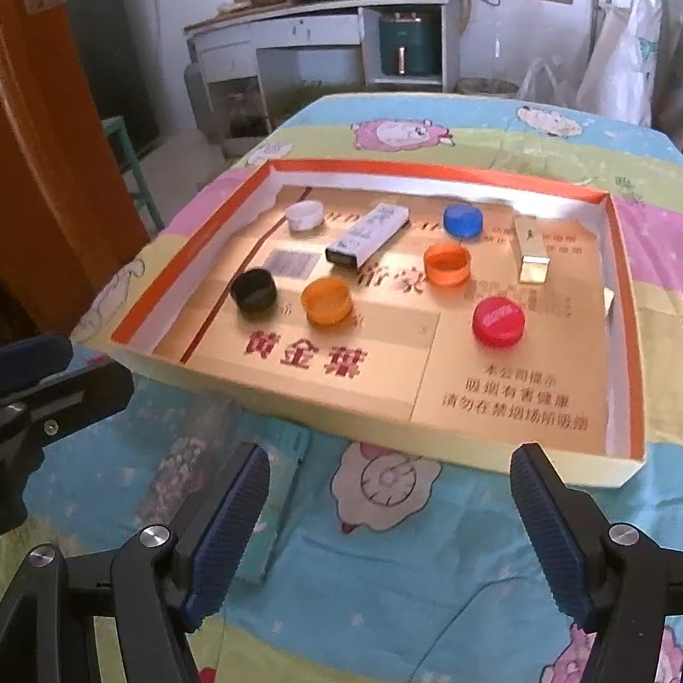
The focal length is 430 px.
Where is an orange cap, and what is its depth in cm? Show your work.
Location: (326, 299)
Edges: (305, 310), (350, 292)
Apparent size = sqrt((350 - 305)^2 + (310 - 292)^2) = 48 px
True size: about 2.9 cm
Distance from the camera = focal length * true size / apparent size = 430 * 2.9 / 48 = 26.0 cm
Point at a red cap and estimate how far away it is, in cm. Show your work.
Location: (498, 318)
Edges: (472, 322), (525, 322)
Apparent size = 525 - 472 = 53 px
True size: about 3.0 cm
Distance from the camera = focal length * true size / apparent size = 430 * 3.0 / 53 = 24.3 cm
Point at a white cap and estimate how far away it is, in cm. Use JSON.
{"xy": [303, 215], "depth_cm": 31.5}
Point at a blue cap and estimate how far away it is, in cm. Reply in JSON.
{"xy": [463, 221], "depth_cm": 29.9}
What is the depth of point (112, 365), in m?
0.12
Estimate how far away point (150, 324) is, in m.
0.25
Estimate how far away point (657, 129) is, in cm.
120.7
